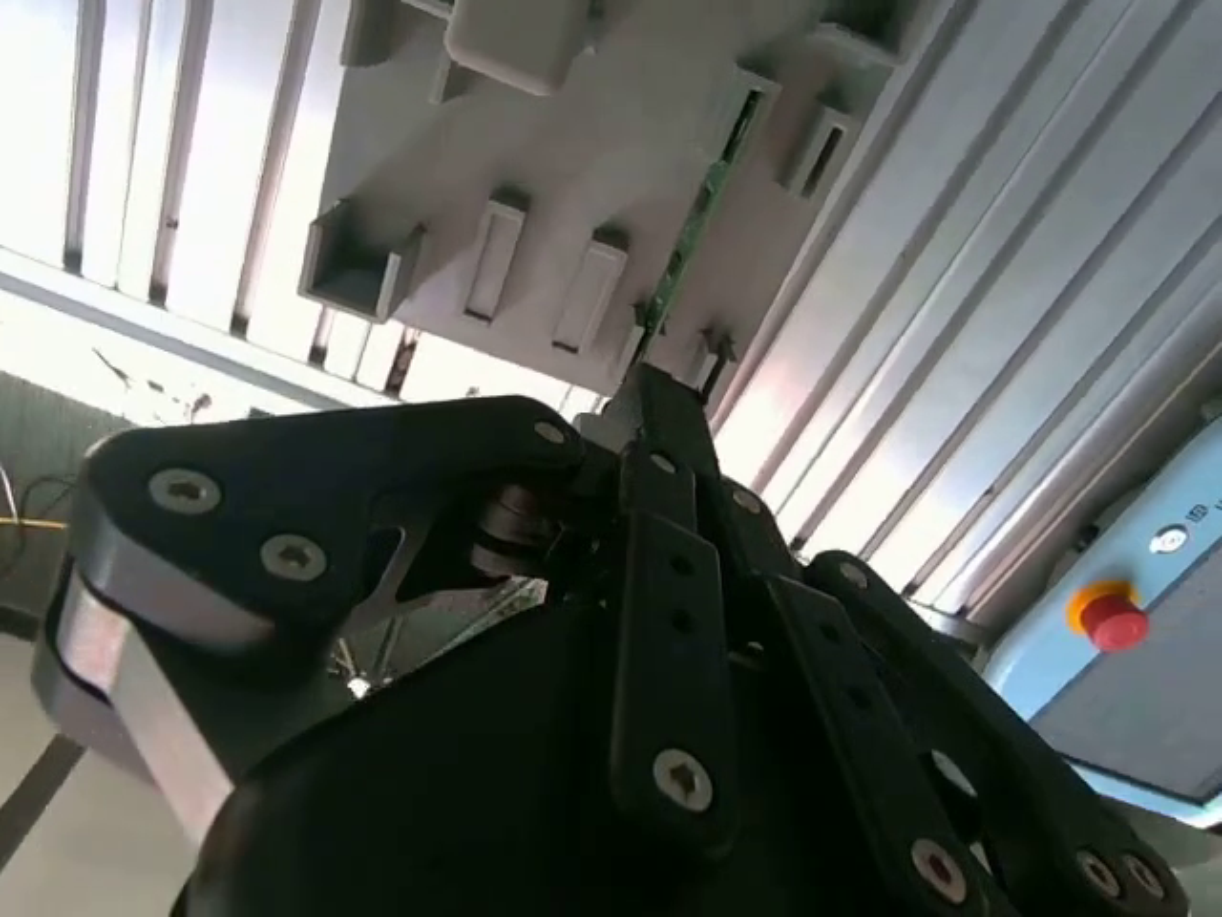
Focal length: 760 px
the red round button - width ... 3.0 cm
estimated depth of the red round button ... 37.9 cm
